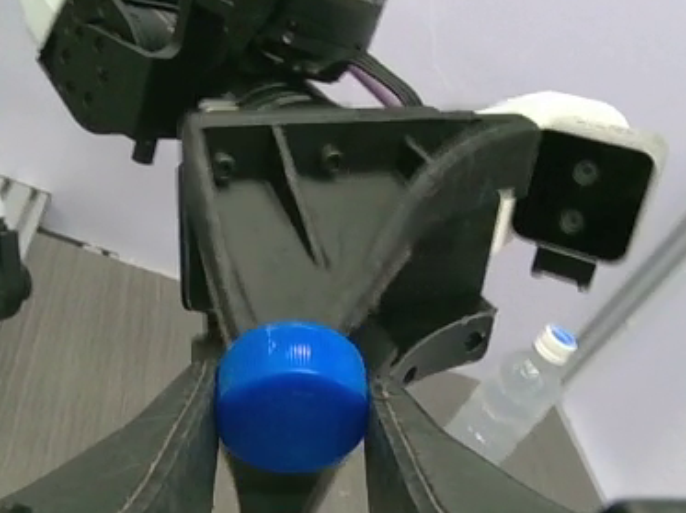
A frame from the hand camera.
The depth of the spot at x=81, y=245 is 0.80 m.
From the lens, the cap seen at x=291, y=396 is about 0.13 m away.
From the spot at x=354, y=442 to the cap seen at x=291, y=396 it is 0.02 m.
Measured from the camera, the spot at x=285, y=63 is 0.27 m away.
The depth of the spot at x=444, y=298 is 0.24 m.
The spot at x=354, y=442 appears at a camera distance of 0.14 m.
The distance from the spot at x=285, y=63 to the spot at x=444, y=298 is 0.10 m.
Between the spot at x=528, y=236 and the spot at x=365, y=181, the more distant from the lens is the spot at x=528, y=236.
